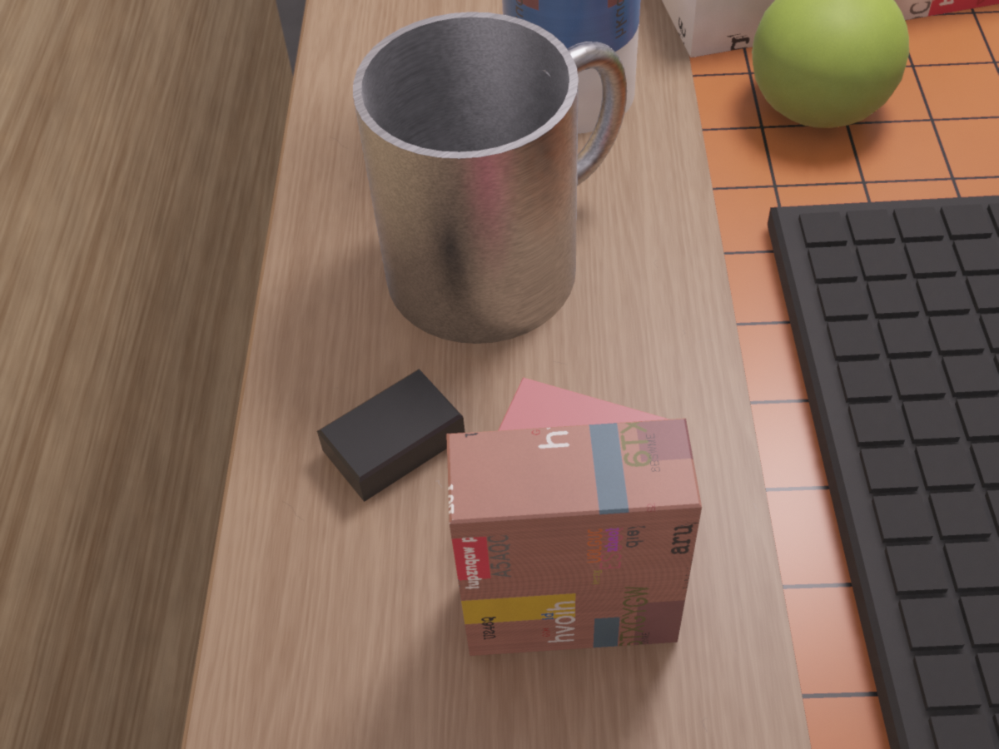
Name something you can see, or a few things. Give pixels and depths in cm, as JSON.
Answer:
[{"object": "mug", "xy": [488, 207], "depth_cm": 40.6}, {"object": "box", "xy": [573, 534], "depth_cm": 32.4}]

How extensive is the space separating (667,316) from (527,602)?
0.16 meters

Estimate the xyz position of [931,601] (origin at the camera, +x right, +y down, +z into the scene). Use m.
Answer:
(0.136, 0.071, 0.371)

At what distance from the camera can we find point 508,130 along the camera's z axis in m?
0.47

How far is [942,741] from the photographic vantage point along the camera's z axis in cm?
34.4

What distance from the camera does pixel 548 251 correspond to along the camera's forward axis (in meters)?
0.44

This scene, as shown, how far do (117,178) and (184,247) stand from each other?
18.4 cm

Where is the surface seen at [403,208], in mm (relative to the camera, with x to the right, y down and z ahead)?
(-34, -59, 416)

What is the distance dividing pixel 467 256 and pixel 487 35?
85mm

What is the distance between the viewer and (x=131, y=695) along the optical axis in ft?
3.23

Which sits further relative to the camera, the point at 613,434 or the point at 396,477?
the point at 396,477

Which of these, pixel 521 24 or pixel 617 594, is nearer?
pixel 617 594

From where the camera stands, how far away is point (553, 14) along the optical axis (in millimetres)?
486

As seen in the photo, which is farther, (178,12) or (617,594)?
(178,12)

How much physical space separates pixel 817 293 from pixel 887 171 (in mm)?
94

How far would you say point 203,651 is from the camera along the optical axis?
0.39m

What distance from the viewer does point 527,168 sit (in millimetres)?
398

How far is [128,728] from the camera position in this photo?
3.200ft
